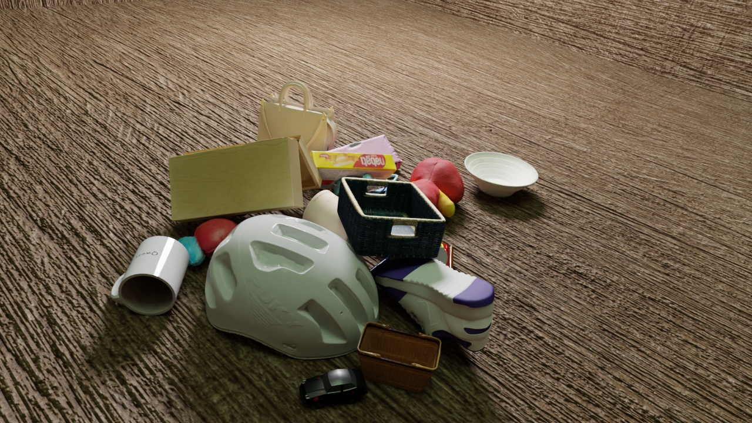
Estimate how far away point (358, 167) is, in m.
1.131
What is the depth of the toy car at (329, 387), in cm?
73.5
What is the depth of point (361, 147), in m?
1.231
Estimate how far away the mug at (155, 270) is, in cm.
85.4
